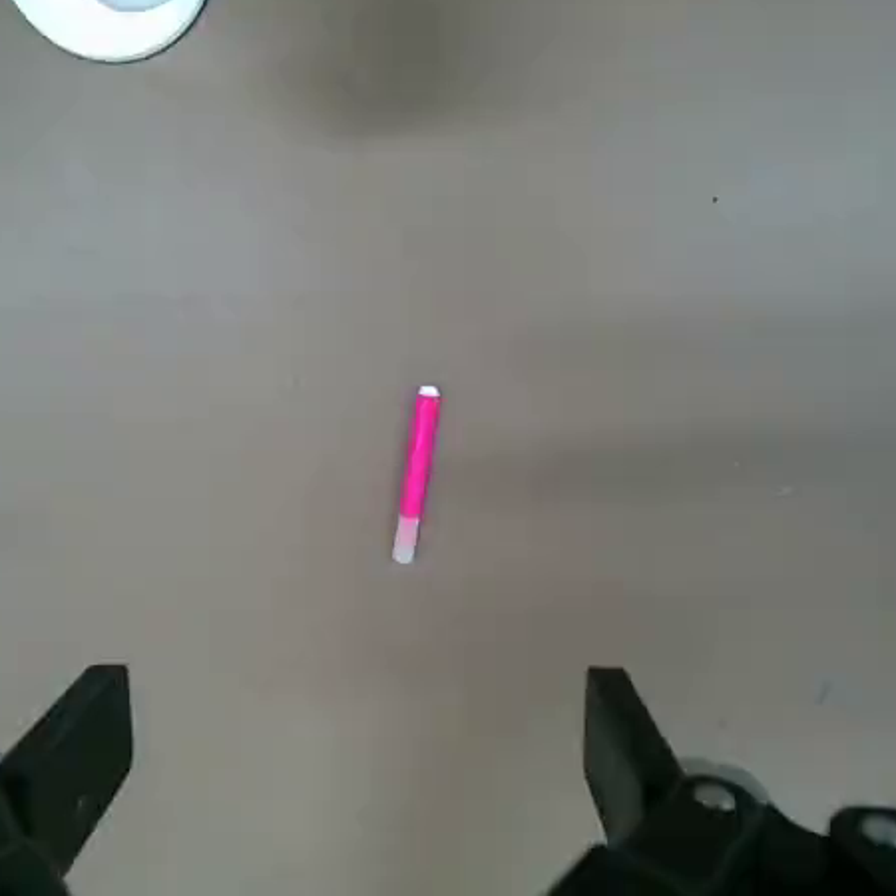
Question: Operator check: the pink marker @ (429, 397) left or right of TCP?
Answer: Right.

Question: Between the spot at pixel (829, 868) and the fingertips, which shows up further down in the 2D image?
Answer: The spot at pixel (829, 868).

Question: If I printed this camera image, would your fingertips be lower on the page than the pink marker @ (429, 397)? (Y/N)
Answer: Y.

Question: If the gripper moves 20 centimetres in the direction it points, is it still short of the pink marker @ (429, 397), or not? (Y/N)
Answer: Y.

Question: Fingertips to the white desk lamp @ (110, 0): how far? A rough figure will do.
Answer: 0.26 metres.

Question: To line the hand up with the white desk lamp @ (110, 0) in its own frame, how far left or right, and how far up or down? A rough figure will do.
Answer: 0.10 metres to the left; 0.19 metres up.

